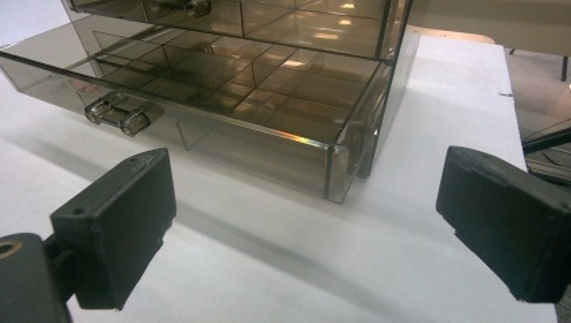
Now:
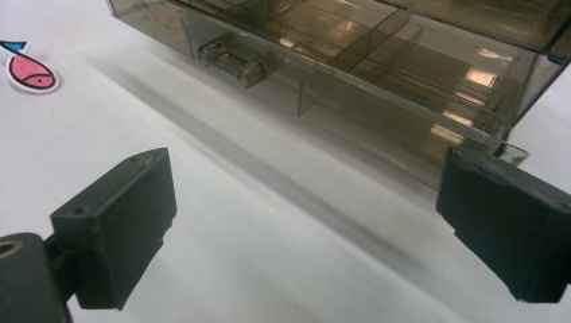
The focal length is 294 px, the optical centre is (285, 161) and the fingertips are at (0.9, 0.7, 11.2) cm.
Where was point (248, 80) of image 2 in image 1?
[130, 129]
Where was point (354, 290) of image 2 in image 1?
[258, 303]
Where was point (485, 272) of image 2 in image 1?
[383, 260]
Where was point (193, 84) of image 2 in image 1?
[110, 140]
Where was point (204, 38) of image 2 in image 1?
[93, 98]
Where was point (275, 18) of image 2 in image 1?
[176, 65]
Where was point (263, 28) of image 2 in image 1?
[164, 78]
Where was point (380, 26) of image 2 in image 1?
[259, 59]
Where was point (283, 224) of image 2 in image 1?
[191, 255]
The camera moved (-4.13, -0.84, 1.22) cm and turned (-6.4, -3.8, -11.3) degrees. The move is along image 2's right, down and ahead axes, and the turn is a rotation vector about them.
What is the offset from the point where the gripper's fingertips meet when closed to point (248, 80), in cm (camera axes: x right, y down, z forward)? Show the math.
In image 1: (130, 129)
Lens distortion: small
Without the rotation = (130, 129) rotated by (6.4, 3.8, 11.3) degrees = (163, 69)
Shift in x = 163 - 248 = -85 px
Pixels from centre = 163 - 285 = -122 px
Depth = (focal length · move right - pixels from centre · move ahead) / shift = (294 · (-4.13) - (-122) · 1.22) / (-85) = (-1214.22 - (-148.84)) / (-85) = -1065.38 / (-85) = 12.5 cm
Right of the camera = (x - centre x) · depth / focal length = (248 - 285) · 12.5 / 294 = -1.6 cm
Down from the camera = (y - centre y) · depth / focal length = (80 - 161) · 12.5 / 294 = -3.4 cm
Offset = (right, down, depth) - fingertips = (-1.6, -3.4, 12.5) - (0.9, 0.7, 11.2) = (-2.5, -4.1, 1.3) cm
Between the fingers? no
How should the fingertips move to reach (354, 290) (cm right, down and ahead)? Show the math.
In image 1: (258, 303)
Lens distortion: small
Without the rotation = (258, 303) rotated by (6.4, 3.8, 11.3) degrees = (255, 258)
Shift in x = 255 - 354 = -99 px
Pixels from centre = 255 - 285 = -30 px
Depth = (focal length · move right - pixels from centre · move ahead) / shift = (294 · (-4.13) - (-30) · 1.22) / (-99) = (-1214.22 - (-36.6)) / (-99) = -1177.62 / (-99) = 11.9 cm
Right of the camera = (x - centre x) · depth / focal length = (354 - 285) · 11.9 / 294 = 2.8 cm
Down from the camera = (y - centre y) · depth / focal length = (290 - 161) · 11.9 / 294 = 5.2 cm
Offset = (right, down, depth) - fingertips = (2.8, 5.2, 11.9) - (0.9, 0.7, 11.2) = (1.9, 4.5, 0.7) cm
Between the fingers? no
